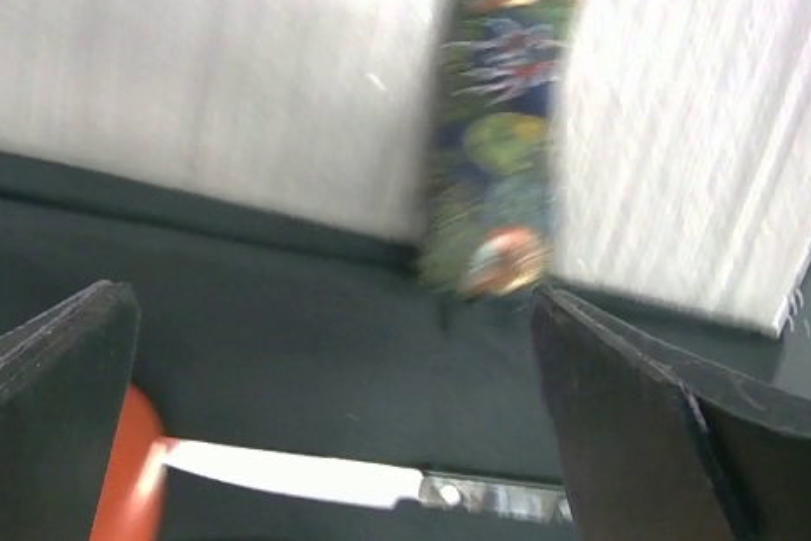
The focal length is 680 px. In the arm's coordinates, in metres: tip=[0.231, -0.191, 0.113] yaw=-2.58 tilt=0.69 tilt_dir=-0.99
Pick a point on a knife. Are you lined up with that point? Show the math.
Knife: pixel (294, 474)
Going straight down, the gripper lands at: (339, 217)
Gap right in the image ≈ -0.017 m
Gap up in the image ≈ -0.100 m
Image right, in the arm's axes = (cos(yaw), sin(yaw)) = (cos(-2.58), sin(-2.58)) = (-0.846, -0.533)
Image up, in the arm's axes = (-sin(yaw), cos(yaw)) = (0.533, -0.846)
Move = gap right * image right + gap up * image up = -0.017 * (-0.846, -0.533) + (-0.100) * (0.533, -0.846) = (-0.039, 0.094) m
Target = tip + move = (0.231, -0.191) + (-0.039, 0.094) = (0.192, -0.097) m
Length of the move = sqrt((-0.039)^2 + 0.094^2) = 0.102 m
Lined up (within 0.02 m)? 0.102 >= 0.02, so no
